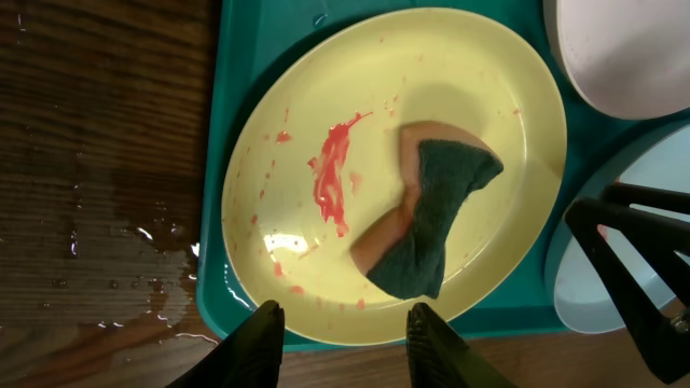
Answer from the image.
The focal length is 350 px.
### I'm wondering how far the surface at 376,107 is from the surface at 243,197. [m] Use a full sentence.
A straight line from the surface at 243,197 to the surface at 376,107 would be 0.079m long.

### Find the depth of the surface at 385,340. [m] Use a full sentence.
The photo places the surface at 385,340 at a depth of 0.224m.

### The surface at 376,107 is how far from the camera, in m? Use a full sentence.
In camera coordinates, the surface at 376,107 has a depth of 0.173m.

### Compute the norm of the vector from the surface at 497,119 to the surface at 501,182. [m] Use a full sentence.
The distance of the surface at 497,119 from the surface at 501,182 is about 0.042m.

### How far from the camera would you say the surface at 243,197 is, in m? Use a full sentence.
The surface at 243,197 has a depth from the camera of 0.170m.

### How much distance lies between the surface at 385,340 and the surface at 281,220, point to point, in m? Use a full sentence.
A string stretched from the surface at 385,340 to the surface at 281,220 would measure 0.107m.

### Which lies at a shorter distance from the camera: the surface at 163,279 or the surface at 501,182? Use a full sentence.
The surface at 163,279 and the surface at 501,182 differ in depth, and the closer of them is the surface at 163,279.

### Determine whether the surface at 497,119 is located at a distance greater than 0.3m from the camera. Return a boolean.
False

